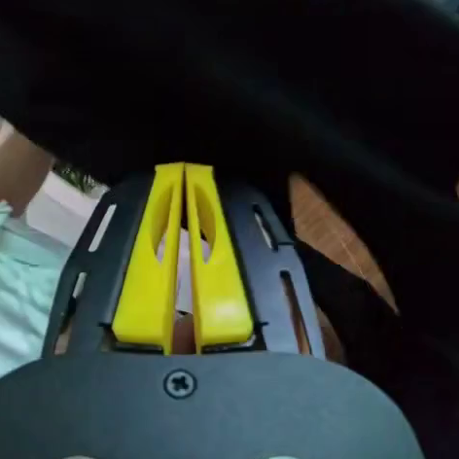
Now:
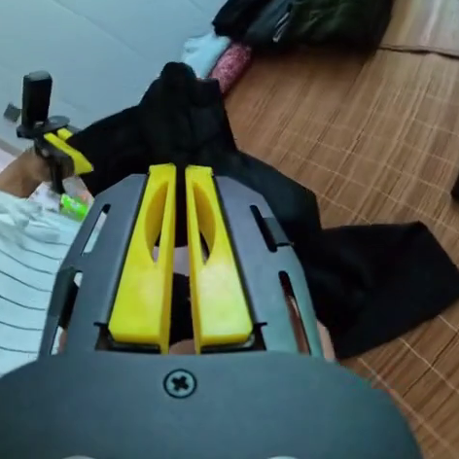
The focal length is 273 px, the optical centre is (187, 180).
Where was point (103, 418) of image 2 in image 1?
on the gripper
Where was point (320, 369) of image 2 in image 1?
on the gripper
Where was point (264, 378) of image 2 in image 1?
on the gripper
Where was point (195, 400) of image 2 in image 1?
on the gripper
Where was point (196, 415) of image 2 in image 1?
on the gripper
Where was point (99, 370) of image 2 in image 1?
on the gripper
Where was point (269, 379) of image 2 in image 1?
on the gripper
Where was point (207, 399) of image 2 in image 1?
on the gripper
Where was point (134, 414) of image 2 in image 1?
on the gripper
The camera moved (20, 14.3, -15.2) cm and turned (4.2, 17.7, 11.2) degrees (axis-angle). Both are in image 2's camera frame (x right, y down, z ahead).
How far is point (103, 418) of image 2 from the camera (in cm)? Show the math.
Match in image 1: it moves with the camera, so can't triangulate
Depth ≈ 3.9 cm
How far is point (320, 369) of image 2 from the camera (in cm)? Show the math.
Match in image 1: it moves with the camera, so can't triangulate
Depth ≈ 4.6 cm
